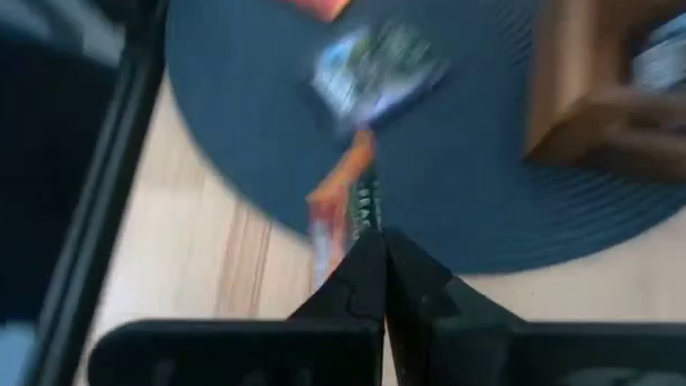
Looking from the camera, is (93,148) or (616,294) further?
(93,148)

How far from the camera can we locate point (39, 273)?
220 millimetres

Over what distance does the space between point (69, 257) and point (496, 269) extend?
0.781 feet

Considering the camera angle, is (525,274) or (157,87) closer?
(525,274)

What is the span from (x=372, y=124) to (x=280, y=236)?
0.082 metres

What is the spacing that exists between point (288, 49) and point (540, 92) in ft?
0.500

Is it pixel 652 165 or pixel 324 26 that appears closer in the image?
pixel 652 165

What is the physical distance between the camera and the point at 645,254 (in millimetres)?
171

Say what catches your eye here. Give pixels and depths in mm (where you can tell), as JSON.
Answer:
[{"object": "dark sachet", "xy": [379, 66], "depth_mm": 219}, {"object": "wooden tray", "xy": [617, 87]}, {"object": "orange sachet", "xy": [333, 207]}, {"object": "round mat", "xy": [475, 201], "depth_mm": 190}]

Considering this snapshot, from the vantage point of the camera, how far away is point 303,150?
21.4 cm

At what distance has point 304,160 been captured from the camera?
0.212m

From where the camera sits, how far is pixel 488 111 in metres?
0.205

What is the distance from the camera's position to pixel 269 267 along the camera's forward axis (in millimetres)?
199

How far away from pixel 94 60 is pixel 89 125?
0.052 m

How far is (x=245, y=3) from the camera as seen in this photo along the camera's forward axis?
25.6 cm

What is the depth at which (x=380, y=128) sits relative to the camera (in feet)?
0.693

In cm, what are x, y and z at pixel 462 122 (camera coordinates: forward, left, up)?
(20.5, -6.7, 4.0)

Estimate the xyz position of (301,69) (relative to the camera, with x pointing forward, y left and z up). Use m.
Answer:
(0.231, 0.026, 0.077)
